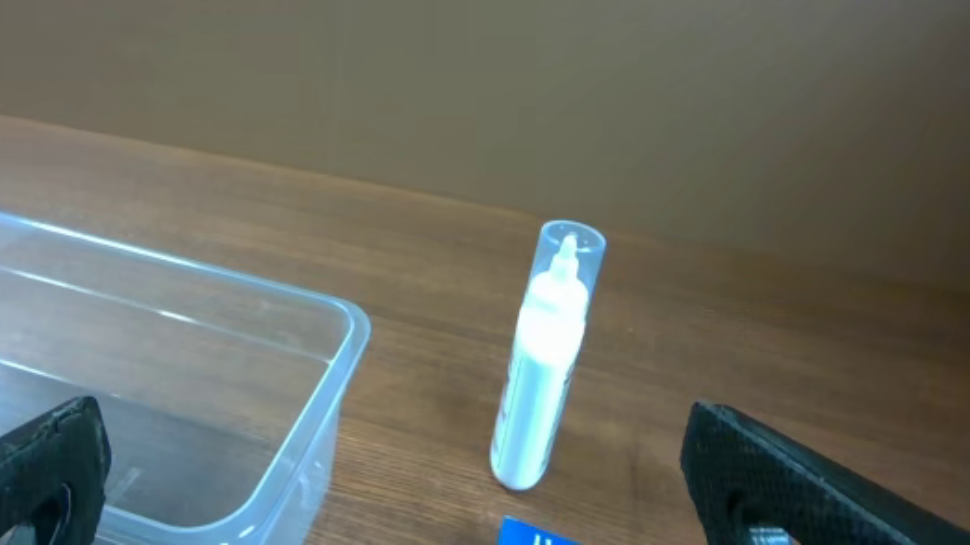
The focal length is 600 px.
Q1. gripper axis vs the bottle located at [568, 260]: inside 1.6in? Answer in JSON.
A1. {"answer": false}

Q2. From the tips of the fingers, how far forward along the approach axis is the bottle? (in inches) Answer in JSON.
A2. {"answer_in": 6.5}

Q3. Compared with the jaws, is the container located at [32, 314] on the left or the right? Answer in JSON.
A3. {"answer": "left"}

